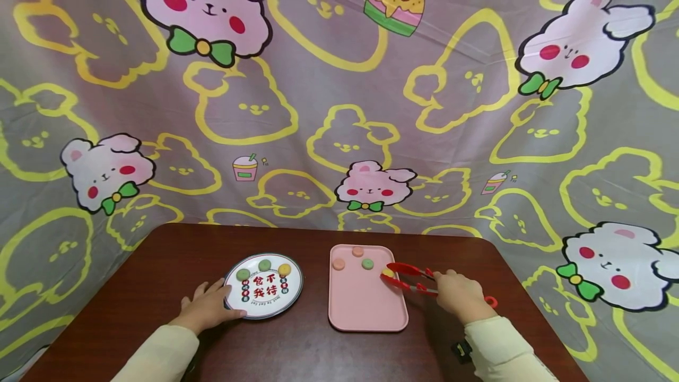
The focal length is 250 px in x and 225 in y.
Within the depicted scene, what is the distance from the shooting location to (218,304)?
45.8 centimetres

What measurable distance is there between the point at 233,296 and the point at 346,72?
1.835 feet

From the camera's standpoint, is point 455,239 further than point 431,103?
Yes

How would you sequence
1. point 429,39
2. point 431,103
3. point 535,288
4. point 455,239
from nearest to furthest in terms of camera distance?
point 429,39, point 431,103, point 535,288, point 455,239

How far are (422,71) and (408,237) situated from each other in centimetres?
52.3

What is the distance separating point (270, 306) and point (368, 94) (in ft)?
1.72

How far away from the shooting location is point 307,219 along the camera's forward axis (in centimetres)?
73.0

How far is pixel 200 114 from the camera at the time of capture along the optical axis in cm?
48.1

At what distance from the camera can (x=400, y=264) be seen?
0.61 meters

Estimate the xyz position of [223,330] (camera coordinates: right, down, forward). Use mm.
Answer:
(-232, 309, 500)

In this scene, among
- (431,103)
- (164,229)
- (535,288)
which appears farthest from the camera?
(164,229)

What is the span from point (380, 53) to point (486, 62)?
19.2 cm

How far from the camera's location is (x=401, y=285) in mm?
575

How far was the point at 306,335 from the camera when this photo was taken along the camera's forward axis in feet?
1.65

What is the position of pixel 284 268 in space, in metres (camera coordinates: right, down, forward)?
(-0.136, 0.210, 0.613)

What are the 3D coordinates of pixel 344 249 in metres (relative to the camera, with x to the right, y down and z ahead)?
(0.013, 0.178, 0.684)

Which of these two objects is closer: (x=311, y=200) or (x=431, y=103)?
(x=431, y=103)

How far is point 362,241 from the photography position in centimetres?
74.0

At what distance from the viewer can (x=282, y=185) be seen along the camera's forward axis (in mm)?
646

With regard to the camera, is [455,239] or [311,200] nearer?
[311,200]

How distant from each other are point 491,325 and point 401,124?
39.9 cm

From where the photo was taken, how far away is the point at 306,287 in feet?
1.92

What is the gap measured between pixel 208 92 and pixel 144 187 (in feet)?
1.19
